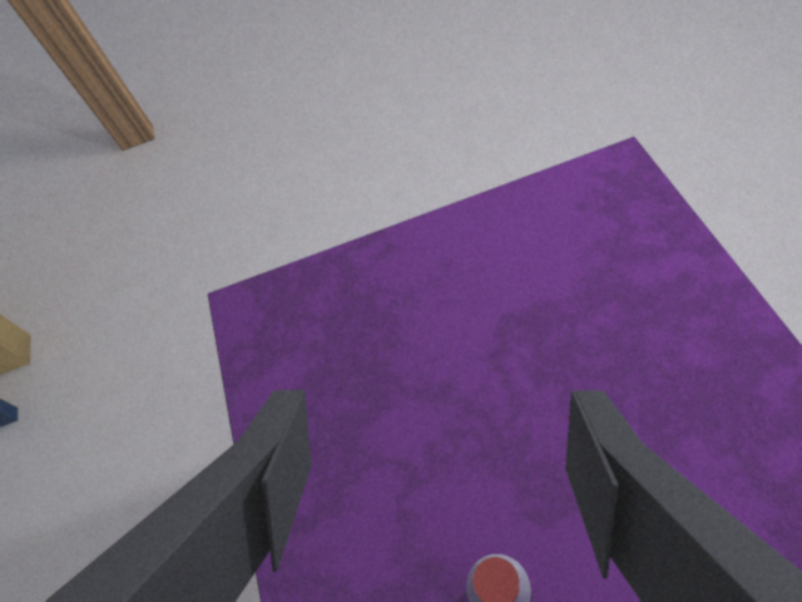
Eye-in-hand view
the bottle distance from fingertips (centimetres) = 29.5
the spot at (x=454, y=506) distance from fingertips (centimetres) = 42.8
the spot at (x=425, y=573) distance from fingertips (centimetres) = 42.4
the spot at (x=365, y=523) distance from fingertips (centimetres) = 43.9
